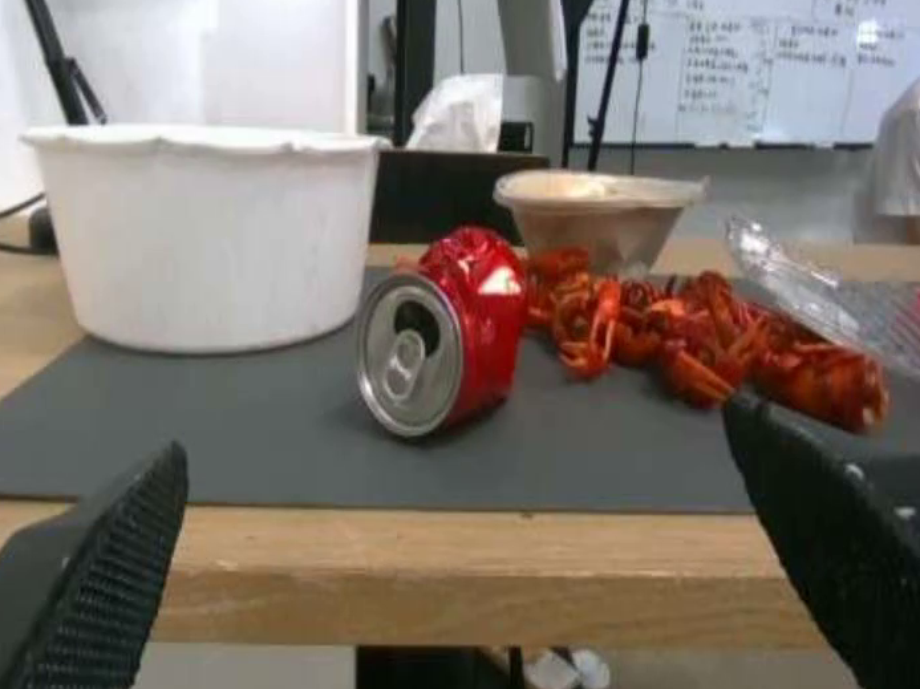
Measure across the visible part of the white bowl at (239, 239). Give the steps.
Real size ≈ 18.2 cm
Endpoints: (57, 237), (366, 242)
Size in pixels = sqrt((366 - 57)^2 + (242 - 237)^2) = 309 px
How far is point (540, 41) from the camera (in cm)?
132.5
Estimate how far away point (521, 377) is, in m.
0.356
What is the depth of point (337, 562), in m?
0.208
